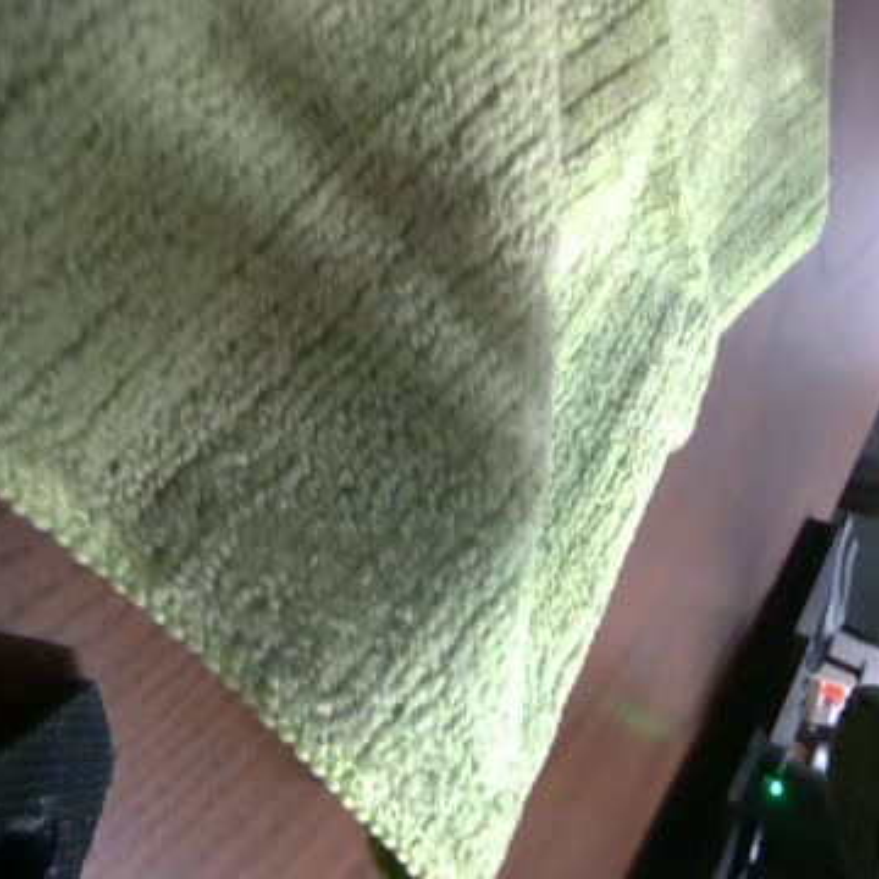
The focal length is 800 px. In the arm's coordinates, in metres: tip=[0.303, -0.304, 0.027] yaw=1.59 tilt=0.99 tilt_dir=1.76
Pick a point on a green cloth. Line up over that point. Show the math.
Green cloth: pixel (284, 269)
Going straight down, the gripper lands at: (242, 628)
Gap right in the image ≈ 0.003 m
Gap up in the image ≈ 0.052 m
Image right, in the arm's axes = (cos(yaw), sin(yaw)) = (cos(1.59), sin(1.59)) = (-0.019, 1.000)
Image up, in the arm's axes = (-sin(yaw), cos(yaw)) = (-1.000, -0.019)
Move = gap right × image right + gap up × image up = 0.003 × (-0.019, 1.000) + 0.052 × (-1.000, -0.019) = (-0.052, 0.002) m
New position = tip + move = (0.303, -0.304) + (-0.052, 0.002) = (0.251, -0.302) m
Length of the move = √((-0.052)² + 0.002²) = 0.052 m
Lined up already (within 0.02 m)? 0.052 ≥ 0.02, so no
